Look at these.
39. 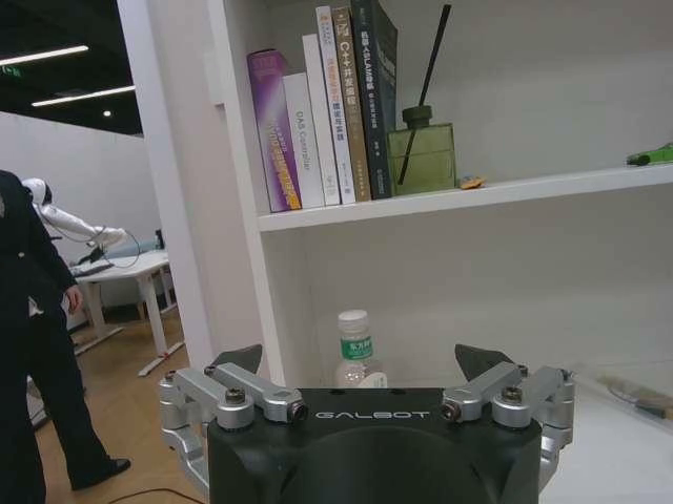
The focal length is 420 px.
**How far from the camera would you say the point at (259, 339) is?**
Roughly 31.4 in from the viewpoint.

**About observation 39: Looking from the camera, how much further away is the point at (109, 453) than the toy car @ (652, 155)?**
The point at (109, 453) is farther by 59.3 in.

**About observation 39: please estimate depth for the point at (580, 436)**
About 21.6 in.

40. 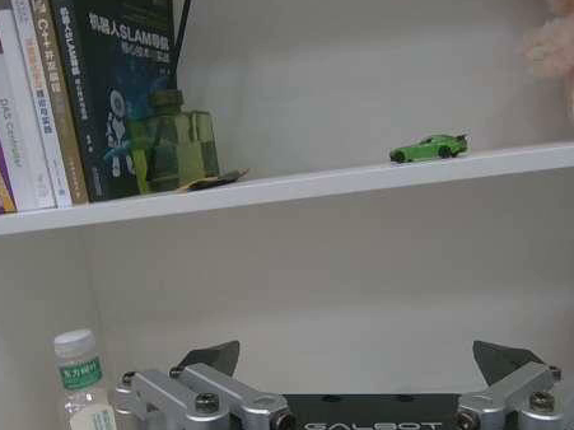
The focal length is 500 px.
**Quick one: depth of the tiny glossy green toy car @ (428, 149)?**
Close to 20.0 in.

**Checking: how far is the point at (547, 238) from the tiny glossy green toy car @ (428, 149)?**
It comes to 11.1 in.

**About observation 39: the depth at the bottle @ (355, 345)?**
20.9 in, roughly.

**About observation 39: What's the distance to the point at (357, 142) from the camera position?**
The camera is 20.4 in from the point at (357, 142).

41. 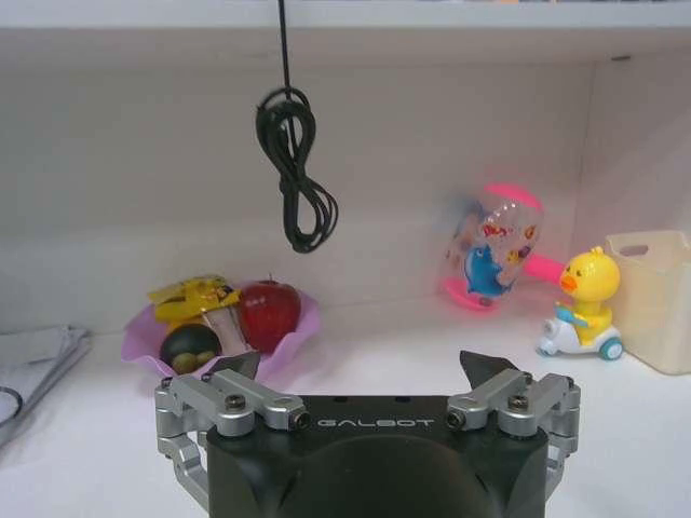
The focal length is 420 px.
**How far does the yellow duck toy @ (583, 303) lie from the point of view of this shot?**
That's 17.8 in.

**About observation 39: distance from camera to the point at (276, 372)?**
The depth is 20.8 in.

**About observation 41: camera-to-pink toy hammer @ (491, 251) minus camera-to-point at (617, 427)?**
by 6.9 in

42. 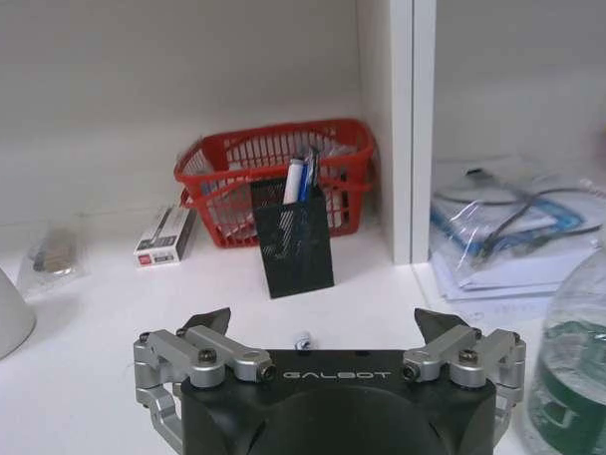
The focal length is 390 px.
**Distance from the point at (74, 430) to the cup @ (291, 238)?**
I get 9.6 in.

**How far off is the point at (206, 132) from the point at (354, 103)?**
Estimated: 9.1 in.

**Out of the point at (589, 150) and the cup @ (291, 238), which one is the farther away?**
The point at (589, 150), by depth.

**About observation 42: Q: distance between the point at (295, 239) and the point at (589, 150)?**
Approximately 21.4 in.

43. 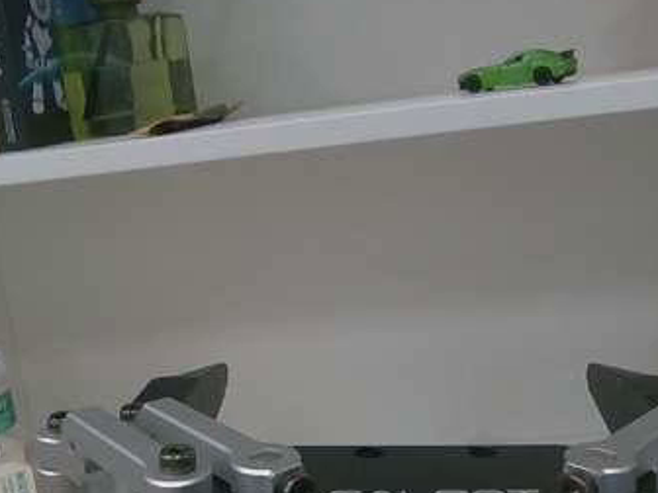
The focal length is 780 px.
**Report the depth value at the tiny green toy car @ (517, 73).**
Estimated at 19.9 in.

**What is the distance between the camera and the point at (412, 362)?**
Roughly 29.4 in from the viewpoint.

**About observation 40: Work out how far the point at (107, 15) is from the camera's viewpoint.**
Approximately 23.2 in.

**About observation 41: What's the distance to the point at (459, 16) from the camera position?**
Close to 12.2 in.

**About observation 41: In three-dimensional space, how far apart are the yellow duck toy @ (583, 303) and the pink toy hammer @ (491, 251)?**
Roughly 4.9 in in a straight line.

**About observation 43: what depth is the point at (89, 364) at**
Estimated at 31.3 in.

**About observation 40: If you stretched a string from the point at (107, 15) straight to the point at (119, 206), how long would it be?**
About 9.3 in apart.

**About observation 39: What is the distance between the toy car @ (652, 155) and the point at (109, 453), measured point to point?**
My estimate is 93.9 in.

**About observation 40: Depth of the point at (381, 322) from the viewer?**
The point at (381, 322) sits about 28.3 in away.

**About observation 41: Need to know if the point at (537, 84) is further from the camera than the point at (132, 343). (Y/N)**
Y

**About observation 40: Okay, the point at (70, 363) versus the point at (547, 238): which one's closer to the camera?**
Closer: the point at (70, 363)

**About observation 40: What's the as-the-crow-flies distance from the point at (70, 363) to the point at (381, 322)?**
Best guess: 16.0 in.

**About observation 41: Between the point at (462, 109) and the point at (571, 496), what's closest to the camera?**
The point at (571, 496) is nearer.

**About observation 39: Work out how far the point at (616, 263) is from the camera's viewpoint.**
Looks like 27.1 in.

